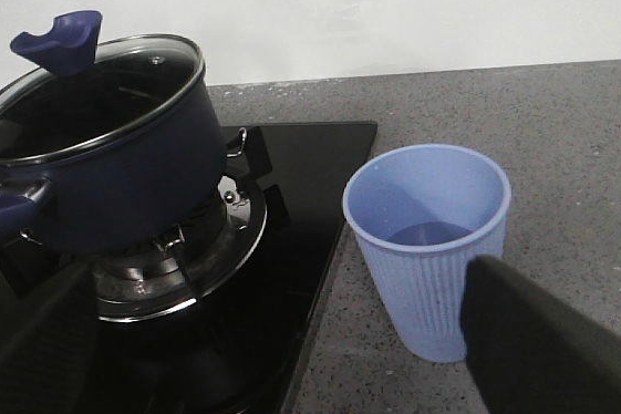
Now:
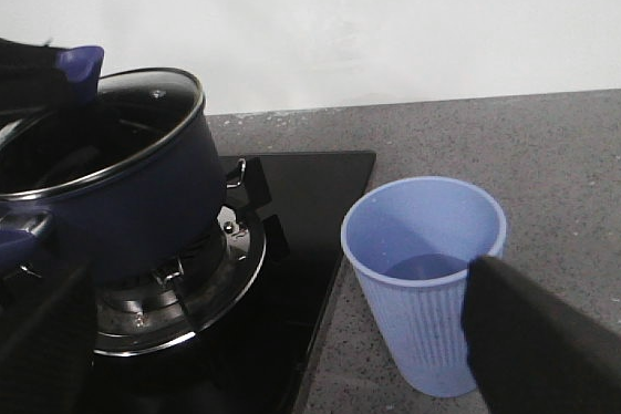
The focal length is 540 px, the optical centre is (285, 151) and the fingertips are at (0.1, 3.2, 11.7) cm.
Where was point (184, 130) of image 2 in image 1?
[183, 97]
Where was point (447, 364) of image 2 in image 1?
[448, 330]
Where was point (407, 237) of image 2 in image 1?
[410, 204]
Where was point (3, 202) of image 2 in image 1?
[2, 167]
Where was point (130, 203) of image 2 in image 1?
[129, 170]
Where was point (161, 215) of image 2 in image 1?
[160, 182]
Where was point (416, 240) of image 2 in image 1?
[419, 207]
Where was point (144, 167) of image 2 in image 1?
[143, 134]
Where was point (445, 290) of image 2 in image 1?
[447, 256]
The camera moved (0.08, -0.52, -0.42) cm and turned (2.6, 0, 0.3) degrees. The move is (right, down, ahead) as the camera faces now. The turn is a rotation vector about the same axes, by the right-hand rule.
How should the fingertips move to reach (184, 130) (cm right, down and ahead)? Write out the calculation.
Same point in image 1: (183, 97)
Lens distortion: small
With the camera's turn undone = (183, 97) rotated by (-2.6, 0, -0.3) degrees = (183, 122)
Parallax in y = 122 - 130 = -8 px, too small to triangulate
Estimated depth ~ 35.0 cm
Right of the camera = (x - centre x) * depth / focal length = (184 - 285) * 35.0 / 540 = -6.5 cm
Down from the camera = (y - centre y) * depth / focal length = (130 - 151) * 35.0 / 540 = -1.4 cm
Offset = (right, down, depth) - fingertips = (-6.5, -1.4, 35.0) - (0.1, 3.2, 11.7) = (-6.6, -4.6, 23.3) cm
Between the fingers? no
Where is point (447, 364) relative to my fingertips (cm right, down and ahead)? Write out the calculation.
Same point in image 1: (448, 330)
Lens distortion: small
With the camera's turn undone = (448, 330) rotated by (-2.6, 0, -0.3) degrees = (452, 357)
Parallax in y = 357 - 364 = -7 px, too small to triangulate
Estimated depth ~ 28.8 cm
Right of the camera ~ 8.5 cm
Down from the camera ~ 11.3 cm
Offset = (right, down, depth) - fingertips = (8.5, 11.3, 28.8) - (0.1, 3.2, 11.7) = (8.4, 8.1, 17.1) cm
Between the fingers? no
